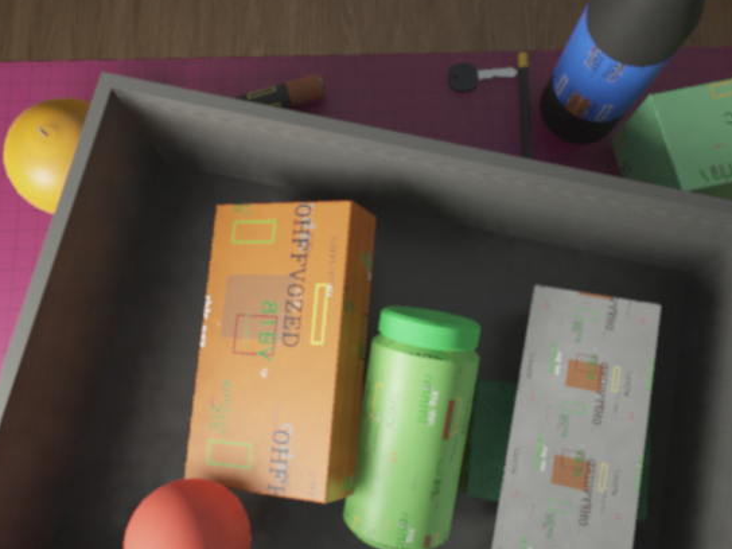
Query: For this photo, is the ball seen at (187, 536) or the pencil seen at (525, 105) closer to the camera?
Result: The ball
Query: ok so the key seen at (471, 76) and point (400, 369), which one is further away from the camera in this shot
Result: The key seen at (471, 76)
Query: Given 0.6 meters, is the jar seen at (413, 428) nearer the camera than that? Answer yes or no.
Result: Yes
